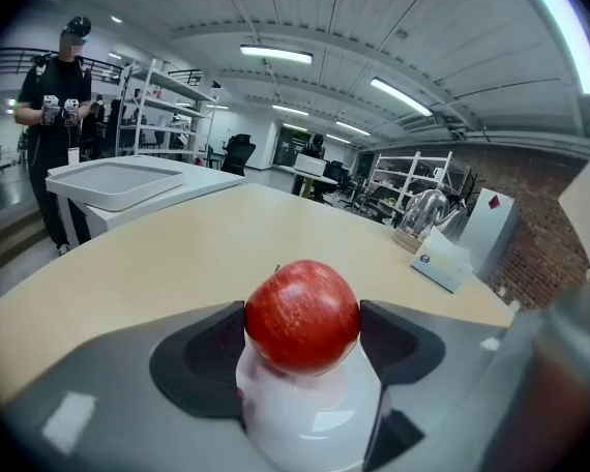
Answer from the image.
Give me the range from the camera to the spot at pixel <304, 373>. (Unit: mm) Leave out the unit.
78
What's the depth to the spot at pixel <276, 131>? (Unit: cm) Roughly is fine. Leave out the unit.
490
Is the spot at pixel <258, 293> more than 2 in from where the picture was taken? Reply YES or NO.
YES
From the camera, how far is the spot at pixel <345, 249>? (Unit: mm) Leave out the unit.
312
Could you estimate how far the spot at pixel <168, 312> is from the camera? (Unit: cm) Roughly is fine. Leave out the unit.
11
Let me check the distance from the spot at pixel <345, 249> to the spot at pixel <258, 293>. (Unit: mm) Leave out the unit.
258
